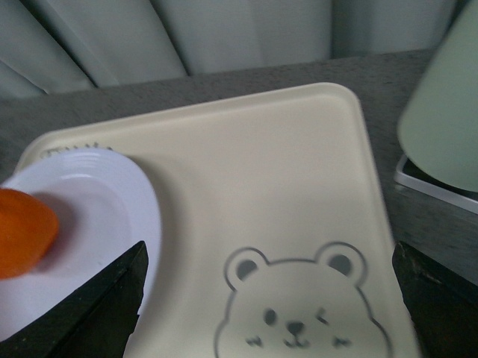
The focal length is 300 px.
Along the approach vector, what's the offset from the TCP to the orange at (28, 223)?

11.3 centimeters

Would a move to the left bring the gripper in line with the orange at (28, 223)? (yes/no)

yes

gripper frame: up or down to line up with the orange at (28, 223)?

down

